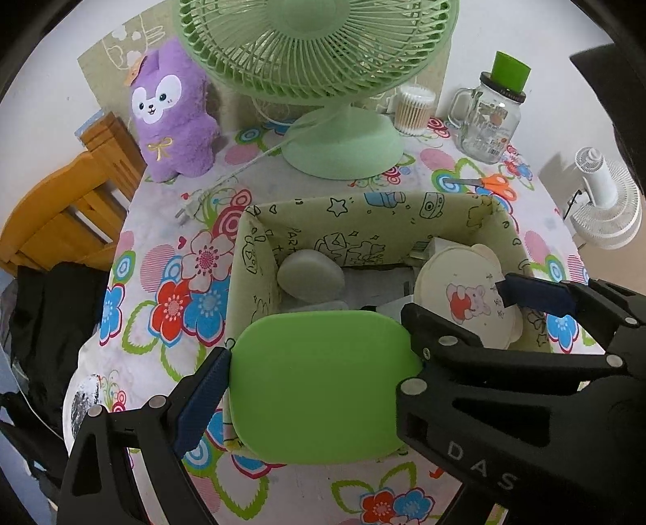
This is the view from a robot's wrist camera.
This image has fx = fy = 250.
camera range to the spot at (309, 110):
368 mm
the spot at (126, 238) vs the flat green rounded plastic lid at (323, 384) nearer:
the flat green rounded plastic lid at (323, 384)
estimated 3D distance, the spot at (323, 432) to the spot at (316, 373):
28 mm
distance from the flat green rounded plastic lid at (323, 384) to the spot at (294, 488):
154 mm
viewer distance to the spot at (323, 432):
90 mm
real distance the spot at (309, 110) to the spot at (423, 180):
226 mm
